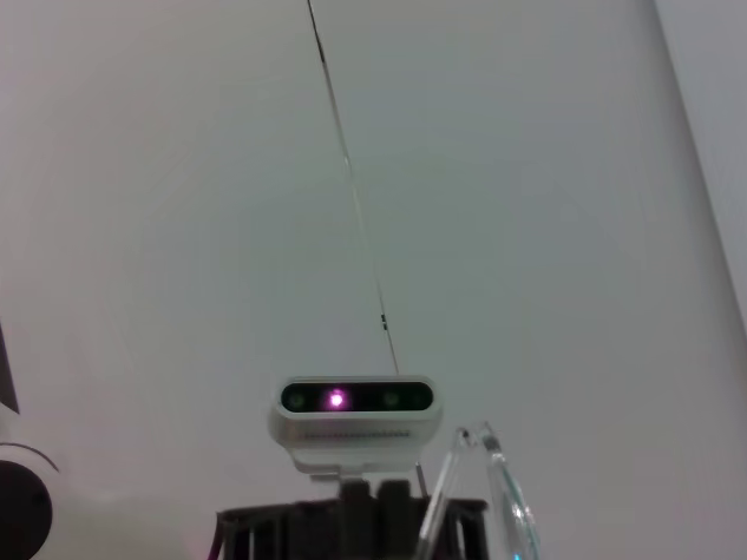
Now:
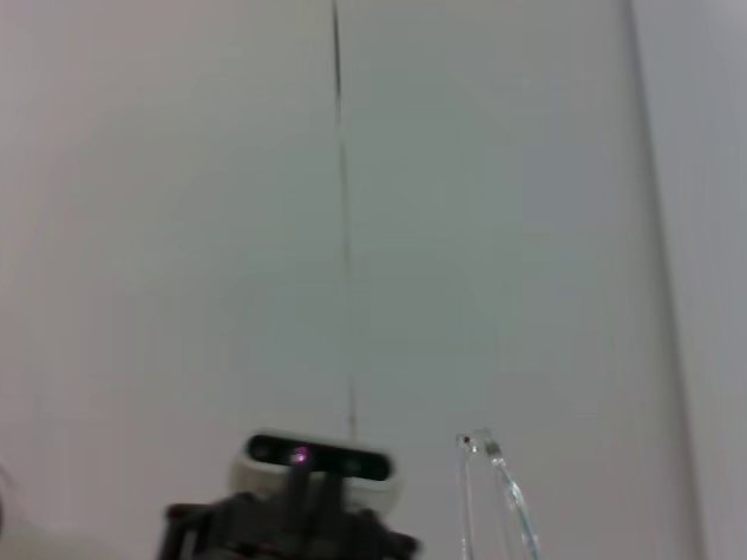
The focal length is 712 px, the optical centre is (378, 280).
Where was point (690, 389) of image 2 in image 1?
[727, 244]
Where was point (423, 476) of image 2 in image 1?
[465, 374]
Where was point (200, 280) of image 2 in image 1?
[209, 218]
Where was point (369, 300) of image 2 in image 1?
[383, 209]
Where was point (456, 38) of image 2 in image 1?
out of view
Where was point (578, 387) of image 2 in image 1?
[610, 260]
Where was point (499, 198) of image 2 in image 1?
[501, 77]
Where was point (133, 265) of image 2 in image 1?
[141, 216]
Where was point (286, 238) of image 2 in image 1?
[286, 161]
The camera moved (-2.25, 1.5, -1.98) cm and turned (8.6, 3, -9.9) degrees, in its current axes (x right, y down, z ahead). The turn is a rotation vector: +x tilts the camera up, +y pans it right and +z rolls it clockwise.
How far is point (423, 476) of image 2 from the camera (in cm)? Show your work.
In image 1: (465, 374)
Lens distortion: small
Without the rotation = (465, 374) rotated by (-8.6, -3, 9.9) degrees = (402, 496)
Shift in x = 402 - 423 = -21 px
Pixels from centre = 402 - 378 = 24 px
Depth = (focal length * move right - pixels from centre * move ahead) / shift = (712 * (-2.25) - 24 * (-1.98)) / (-21) = (-1602 - (-47.52)) / (-21) = -1554.48 / (-21) = 74.0 cm
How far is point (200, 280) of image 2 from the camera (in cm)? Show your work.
In image 1: (209, 218)
Lens distortion: small
Without the rotation = (209, 218) rotated by (-8.6, -3, 9.9) degrees = (174, 293)
Shift in x = 174 - 200 = -26 px
Pixels from centre = 174 - 378 = -204 px
Depth = (focal length * move right - pixels from centre * move ahead) / shift = (712 * (-2.25) - (-204) * (-1.98)) / (-26) = (-1602 - 403.92) / (-26) = -2005.92 / (-26) = 77.2 cm
